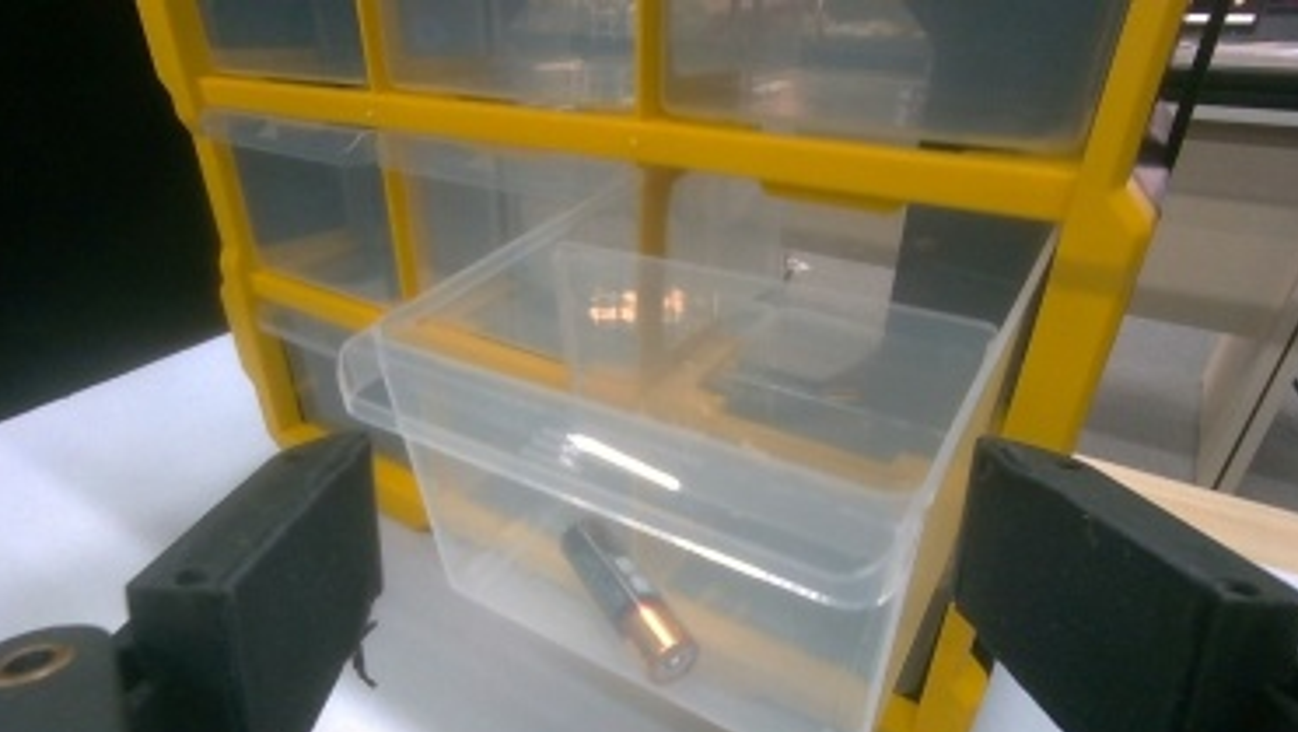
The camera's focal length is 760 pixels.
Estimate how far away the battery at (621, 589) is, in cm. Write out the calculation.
True size ≈ 4.0 cm
Edge pixels: (574, 525), (684, 674)
Size in the image = √((684 - 574)² + (674 - 525)²) = 185 px
Depth = focal length · true size / size in the image = 760 · 4.0 / 185 = 16.4 cm
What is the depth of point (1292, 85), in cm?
80.4
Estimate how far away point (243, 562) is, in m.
0.07
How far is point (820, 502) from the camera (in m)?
0.11
